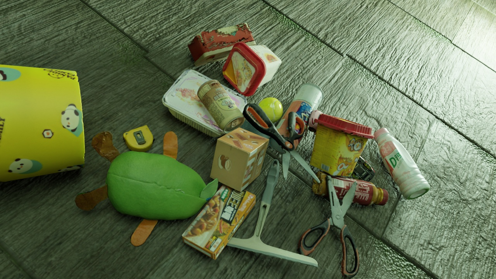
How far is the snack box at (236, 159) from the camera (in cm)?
74.7
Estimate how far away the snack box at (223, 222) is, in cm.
69.6
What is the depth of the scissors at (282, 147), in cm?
76.1
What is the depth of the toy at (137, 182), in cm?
67.8
